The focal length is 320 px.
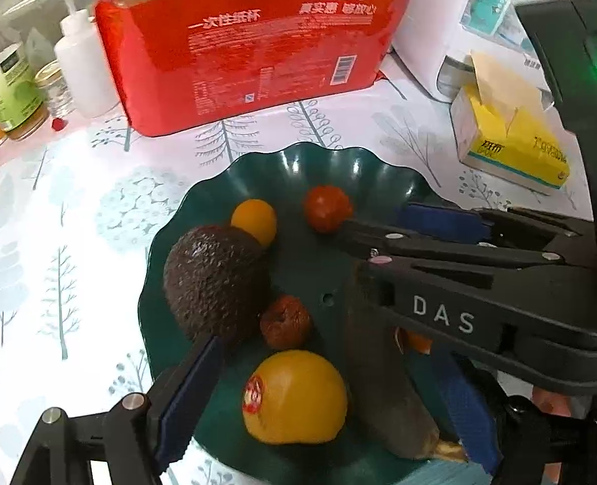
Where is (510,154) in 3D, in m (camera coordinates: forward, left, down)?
(0.258, -0.211, -0.093)

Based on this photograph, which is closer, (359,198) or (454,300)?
(454,300)

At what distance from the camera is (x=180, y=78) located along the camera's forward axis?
22.0 cm

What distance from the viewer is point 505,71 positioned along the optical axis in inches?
9.86

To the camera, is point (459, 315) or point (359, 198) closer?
point (459, 315)

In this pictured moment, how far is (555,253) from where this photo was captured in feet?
0.264

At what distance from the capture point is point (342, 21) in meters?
0.227

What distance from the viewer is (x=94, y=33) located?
0.722 feet

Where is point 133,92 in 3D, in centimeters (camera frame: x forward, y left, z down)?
(21.8, 14.0, -12.6)

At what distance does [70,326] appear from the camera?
18.2cm

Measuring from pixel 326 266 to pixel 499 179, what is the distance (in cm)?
22.8

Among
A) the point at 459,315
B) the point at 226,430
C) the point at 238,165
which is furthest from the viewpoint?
the point at 238,165

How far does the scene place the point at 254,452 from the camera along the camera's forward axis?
142mm

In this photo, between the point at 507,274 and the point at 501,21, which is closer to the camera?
the point at 507,274

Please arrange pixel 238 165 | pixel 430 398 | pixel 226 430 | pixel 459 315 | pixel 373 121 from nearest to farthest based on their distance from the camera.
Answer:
pixel 459 315
pixel 226 430
pixel 430 398
pixel 238 165
pixel 373 121

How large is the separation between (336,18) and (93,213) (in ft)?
0.871

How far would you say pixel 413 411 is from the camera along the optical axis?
14.2cm

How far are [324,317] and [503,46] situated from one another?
1.112ft

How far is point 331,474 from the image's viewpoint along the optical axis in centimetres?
13.8

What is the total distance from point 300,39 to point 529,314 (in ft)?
0.874

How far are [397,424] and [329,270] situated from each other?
109 mm

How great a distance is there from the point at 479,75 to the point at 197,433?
14.68 inches

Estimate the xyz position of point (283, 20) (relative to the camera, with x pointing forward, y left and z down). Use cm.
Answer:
(20.8, 1.6, -17.9)
